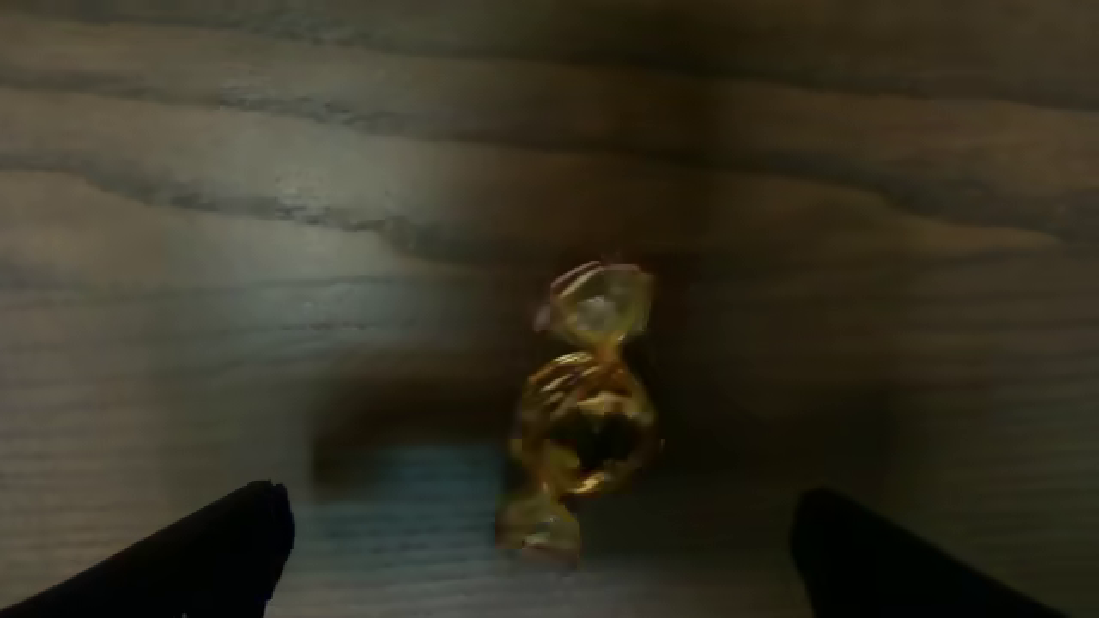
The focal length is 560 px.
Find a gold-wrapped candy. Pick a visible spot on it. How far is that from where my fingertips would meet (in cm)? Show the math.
Where the fingertips would meet: at (547, 487), depth: about 9.9 cm
Gold-wrapped candy: at (586, 438), depth: about 9.8 cm
Forward = object depth - fingertip depth = 9.8 - 9.9 = -0.1 cm
Right of the fingertips: about 0.7 cm
Down from the fingertips: about -0.9 cm
Straight-line distance = sqrt(forward^2 + right^2 + down^2) = sqrt((-0.1)^2 + 0.7^2 + (-0.9)^2) = 1.1 cm
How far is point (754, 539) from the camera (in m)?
0.11
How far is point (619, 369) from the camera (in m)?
0.10
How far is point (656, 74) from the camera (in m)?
0.09
